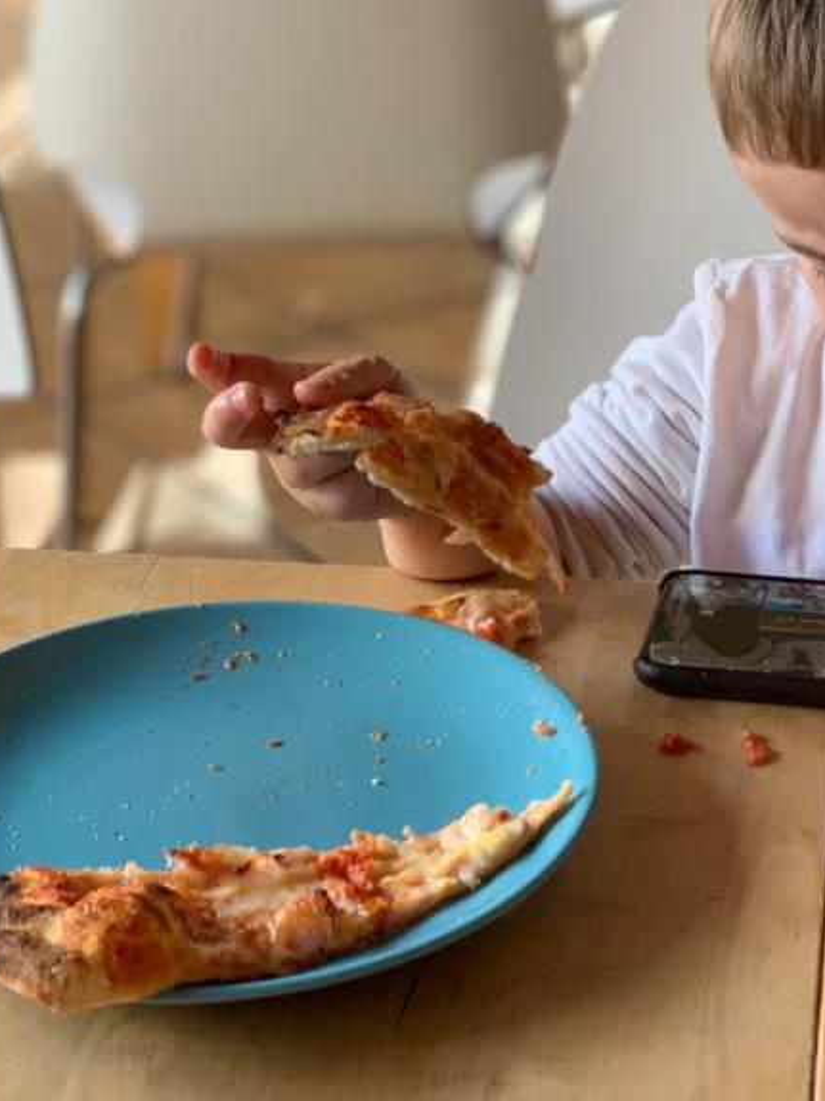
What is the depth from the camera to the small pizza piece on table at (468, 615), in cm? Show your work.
Edges: (423, 602), (534, 642)
Real size parallel to the image plane ~ 5.2 cm
Size in pixels = sqrt((534 - 423)**2 + (642 - 602)**2) = 118 px
Focal length ~ 2180 px
Depth = focal length * real size / size in pixels = 2180 * 5.2 / 118 = 96.1 cm
